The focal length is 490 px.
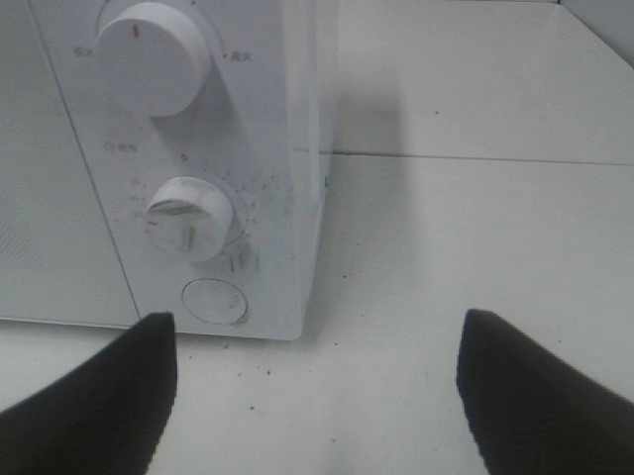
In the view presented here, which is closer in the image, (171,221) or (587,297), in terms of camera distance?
(171,221)

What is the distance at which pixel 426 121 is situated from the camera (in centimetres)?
55.6

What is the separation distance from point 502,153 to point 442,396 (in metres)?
0.300

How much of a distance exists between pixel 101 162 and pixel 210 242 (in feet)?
0.197

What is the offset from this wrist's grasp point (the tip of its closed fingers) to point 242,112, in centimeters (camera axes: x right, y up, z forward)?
(-3.0, 7.4, 7.9)

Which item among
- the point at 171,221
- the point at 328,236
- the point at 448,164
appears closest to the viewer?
the point at 171,221

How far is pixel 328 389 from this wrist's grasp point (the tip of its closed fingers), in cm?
17.2

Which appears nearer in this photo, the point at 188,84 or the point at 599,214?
the point at 188,84

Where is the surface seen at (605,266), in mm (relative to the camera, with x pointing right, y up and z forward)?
(214, -36, 369)

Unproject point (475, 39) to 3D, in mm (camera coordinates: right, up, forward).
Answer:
(253, 286, 795)

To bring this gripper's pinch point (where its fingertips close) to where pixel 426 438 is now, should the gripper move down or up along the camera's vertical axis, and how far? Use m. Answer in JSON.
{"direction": "down", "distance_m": 0.082}

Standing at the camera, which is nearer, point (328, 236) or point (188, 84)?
point (188, 84)

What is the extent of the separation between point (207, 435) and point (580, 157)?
431mm

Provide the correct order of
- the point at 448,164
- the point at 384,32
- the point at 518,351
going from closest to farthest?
the point at 518,351, the point at 448,164, the point at 384,32

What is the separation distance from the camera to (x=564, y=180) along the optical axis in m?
0.466

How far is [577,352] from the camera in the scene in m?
0.303

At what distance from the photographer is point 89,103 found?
205 mm

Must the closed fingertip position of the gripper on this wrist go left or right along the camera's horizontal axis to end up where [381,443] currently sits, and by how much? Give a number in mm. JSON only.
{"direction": "right", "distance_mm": 33}

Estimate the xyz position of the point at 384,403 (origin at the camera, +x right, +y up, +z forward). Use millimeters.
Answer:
(38, -102, 273)

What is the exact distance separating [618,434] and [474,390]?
0.147 ft

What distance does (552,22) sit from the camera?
866 millimetres

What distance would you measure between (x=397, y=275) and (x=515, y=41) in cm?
59.3

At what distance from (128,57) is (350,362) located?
0.205 metres

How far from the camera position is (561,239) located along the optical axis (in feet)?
1.292

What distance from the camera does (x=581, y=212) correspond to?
42.6 centimetres

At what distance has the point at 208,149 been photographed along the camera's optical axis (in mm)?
212

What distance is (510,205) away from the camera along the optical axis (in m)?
0.432
